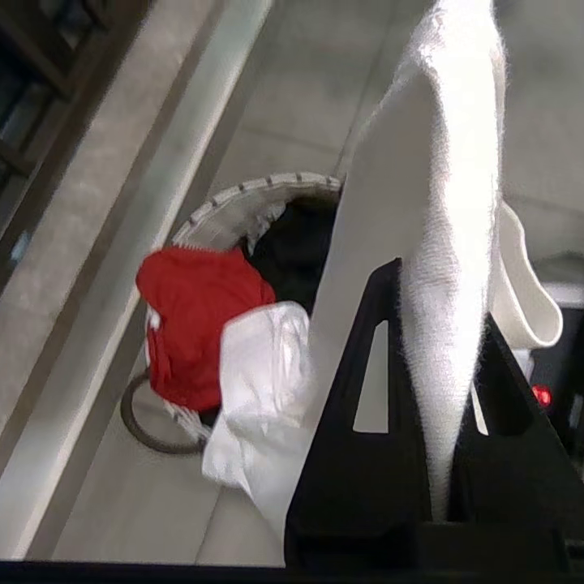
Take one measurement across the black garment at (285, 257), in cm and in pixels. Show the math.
Real span ~ 13.5 cm
Endpoints: (275, 296), (302, 198)
Span in pixels = sqrt((302 - 275)**2 + (296 - 198)**2) = 102 px
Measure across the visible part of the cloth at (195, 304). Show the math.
Real span ~ 19.1 cm
Endpoints: (151, 387), (224, 253)
Span in pixels = sqrt((224 - 151)**2 + (387 - 253)**2) = 153 px
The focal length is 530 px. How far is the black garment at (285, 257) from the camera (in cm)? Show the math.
Distance from the camera = focal length * real span / span in pixels = 530 * 13.5 / 102 = 70.1 cm
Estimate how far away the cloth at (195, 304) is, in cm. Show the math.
Distance from the camera = focal length * real span / span in pixels = 530 * 19.1 / 153 = 66.2 cm
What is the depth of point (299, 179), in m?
0.69
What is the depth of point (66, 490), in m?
0.83
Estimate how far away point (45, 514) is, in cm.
79.7
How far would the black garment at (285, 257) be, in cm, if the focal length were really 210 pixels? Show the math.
Distance from the camera = focal length * real span / span in pixels = 210 * 13.5 / 102 = 27.8 cm
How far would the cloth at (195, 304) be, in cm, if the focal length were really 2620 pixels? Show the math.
Distance from the camera = focal length * real span / span in pixels = 2620 * 19.1 / 153 = 327.1 cm
